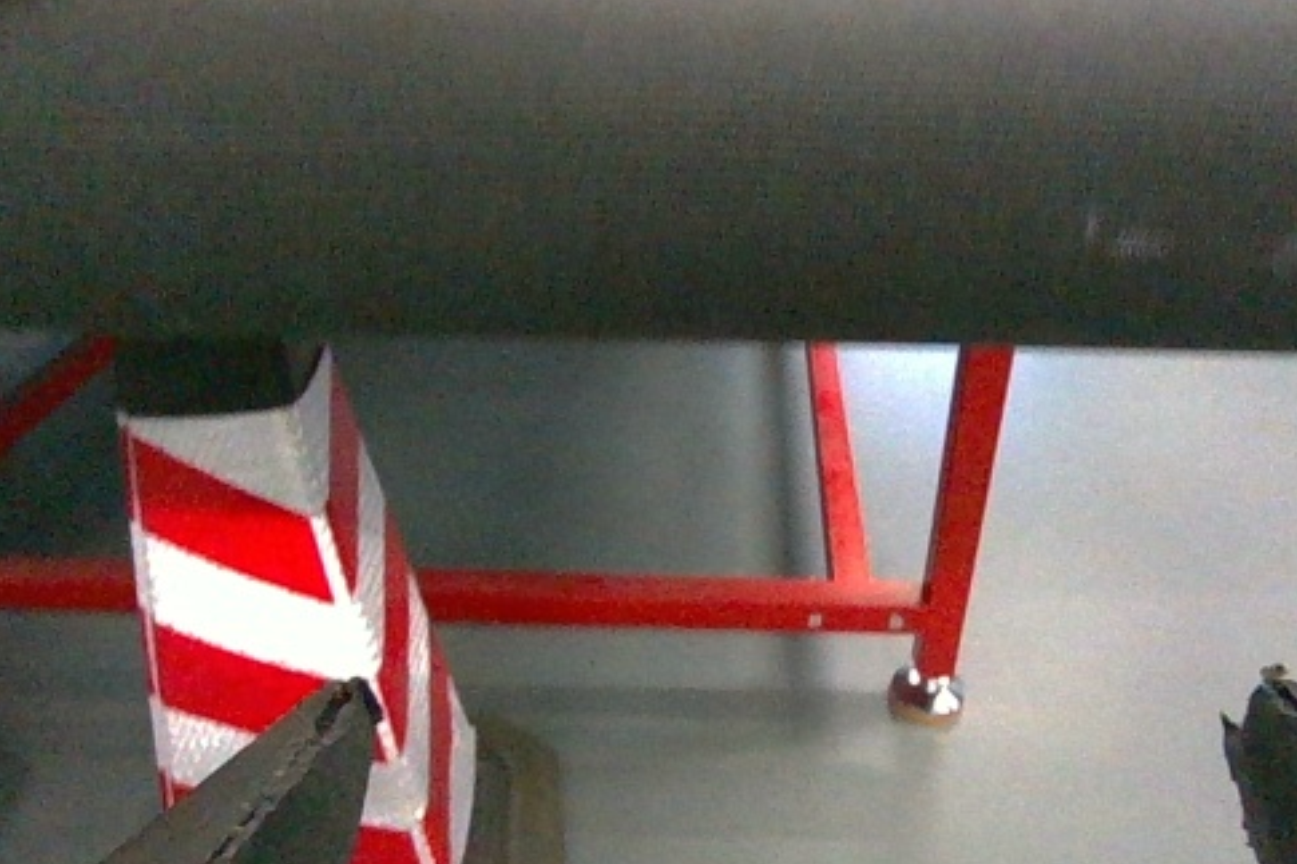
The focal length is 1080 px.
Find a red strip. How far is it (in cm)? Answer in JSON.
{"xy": [244, 533], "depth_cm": 67.2}
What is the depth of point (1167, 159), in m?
0.227
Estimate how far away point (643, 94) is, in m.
0.228
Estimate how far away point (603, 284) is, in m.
0.251
